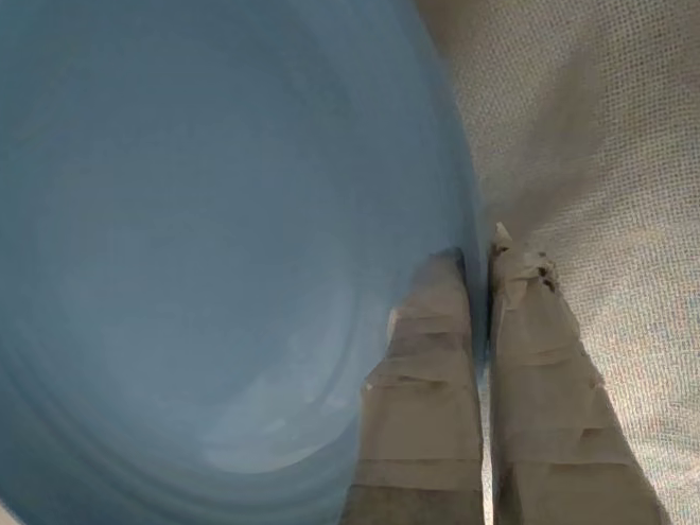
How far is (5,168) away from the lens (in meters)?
0.225

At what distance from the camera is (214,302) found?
220 millimetres

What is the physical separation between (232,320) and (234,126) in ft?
0.196

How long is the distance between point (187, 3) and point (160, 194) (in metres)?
0.058

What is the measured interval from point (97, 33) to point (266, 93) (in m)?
0.055

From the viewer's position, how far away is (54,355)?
0.232m

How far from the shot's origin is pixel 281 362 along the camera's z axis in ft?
0.698

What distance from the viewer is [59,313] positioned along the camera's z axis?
0.233 meters

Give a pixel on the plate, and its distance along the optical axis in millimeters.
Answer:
(134,233), 225 millimeters

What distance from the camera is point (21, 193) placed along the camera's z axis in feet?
0.746

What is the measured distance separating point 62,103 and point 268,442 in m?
0.121

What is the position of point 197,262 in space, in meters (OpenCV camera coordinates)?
(-0.047, 0.000, 0.219)

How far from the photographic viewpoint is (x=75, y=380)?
0.762 feet

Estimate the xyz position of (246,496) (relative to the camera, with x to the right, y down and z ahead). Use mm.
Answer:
(-32, 74, 215)

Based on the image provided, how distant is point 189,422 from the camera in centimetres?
22.6
